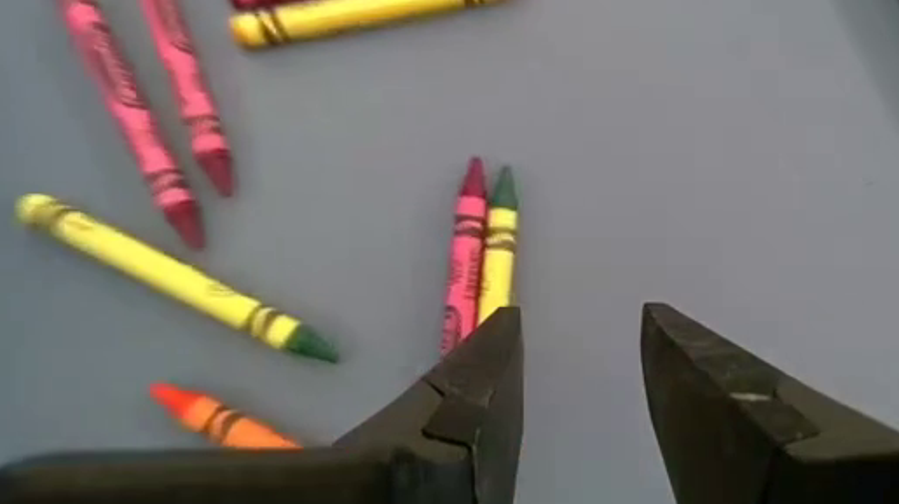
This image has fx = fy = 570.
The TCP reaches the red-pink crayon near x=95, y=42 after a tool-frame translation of 13.0cm to the left, 5.3cm up and 6.9cm forward.
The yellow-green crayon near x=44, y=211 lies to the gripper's left.
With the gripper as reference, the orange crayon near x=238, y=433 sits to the left.
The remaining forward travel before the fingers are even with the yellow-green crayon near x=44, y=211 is 4.3cm.
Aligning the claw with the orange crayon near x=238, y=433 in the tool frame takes 8.3cm to the left and 3.9cm down.
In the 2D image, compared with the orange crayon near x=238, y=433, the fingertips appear higher.
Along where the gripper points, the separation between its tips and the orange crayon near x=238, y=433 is 2.0cm.
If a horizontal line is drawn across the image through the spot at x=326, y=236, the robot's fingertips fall below it.
